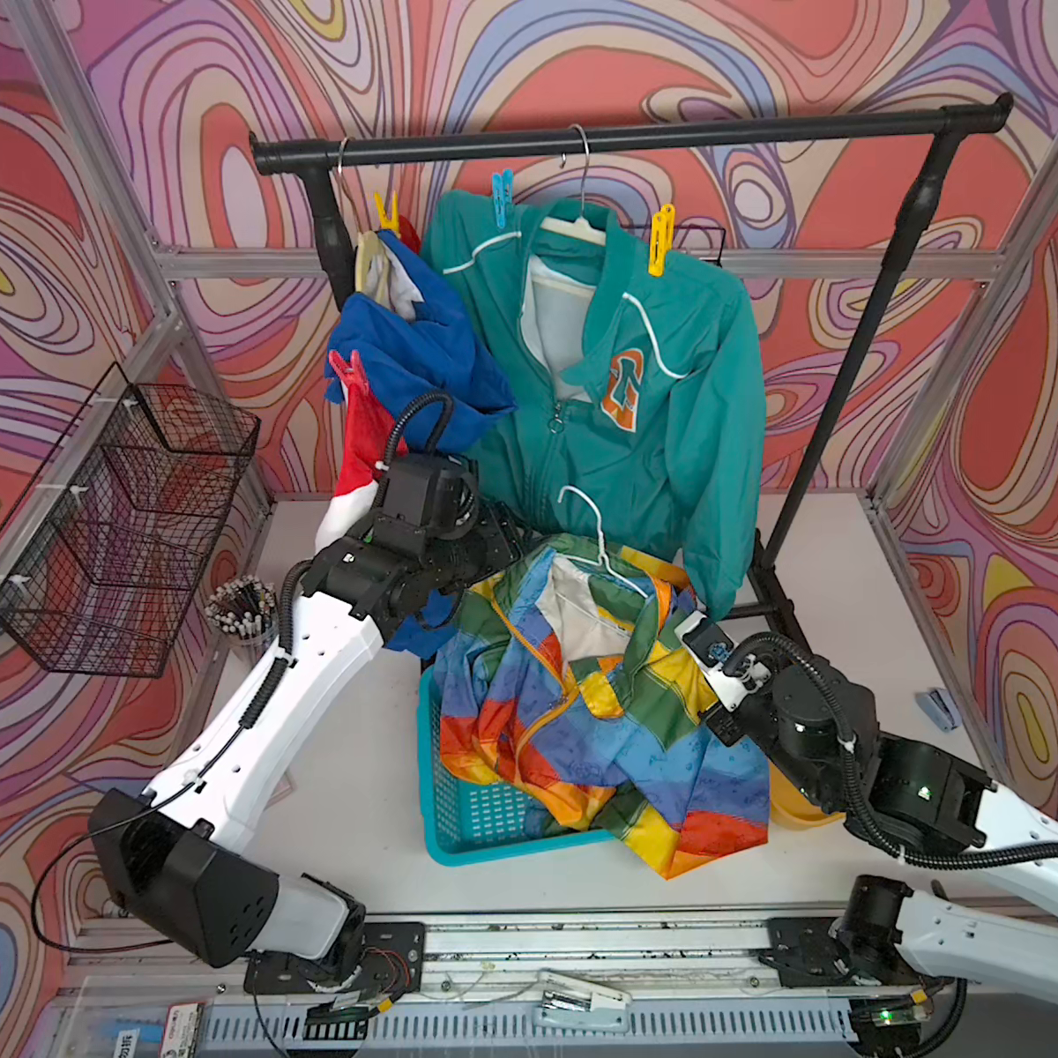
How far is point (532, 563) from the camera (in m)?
0.74
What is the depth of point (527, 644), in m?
0.79
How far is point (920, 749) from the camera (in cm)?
51.0
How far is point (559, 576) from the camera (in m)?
0.77
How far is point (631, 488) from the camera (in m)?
0.77
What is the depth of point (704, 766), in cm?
69.0
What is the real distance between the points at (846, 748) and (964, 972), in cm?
33.3
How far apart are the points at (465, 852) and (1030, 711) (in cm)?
78.5
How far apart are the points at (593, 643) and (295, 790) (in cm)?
46.2
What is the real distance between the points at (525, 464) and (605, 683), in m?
0.29
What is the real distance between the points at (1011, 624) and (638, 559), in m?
0.56
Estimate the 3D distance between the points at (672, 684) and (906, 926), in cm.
31.8
